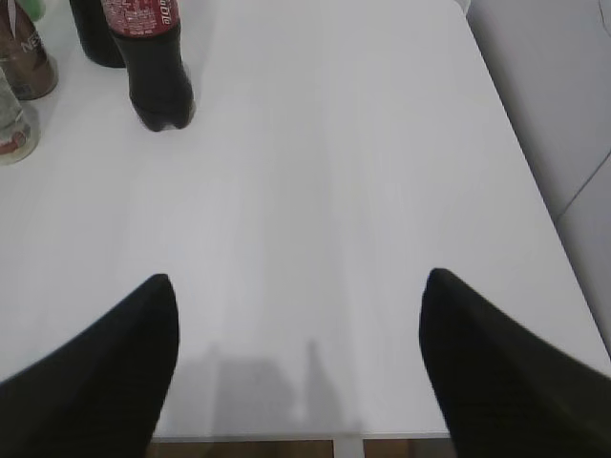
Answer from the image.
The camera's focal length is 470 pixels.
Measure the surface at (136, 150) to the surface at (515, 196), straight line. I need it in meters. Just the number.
0.376
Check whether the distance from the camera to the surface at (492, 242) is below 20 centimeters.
No.
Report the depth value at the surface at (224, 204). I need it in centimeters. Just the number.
43.5
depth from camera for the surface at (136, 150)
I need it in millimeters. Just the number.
471
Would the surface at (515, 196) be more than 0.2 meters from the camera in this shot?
Yes.
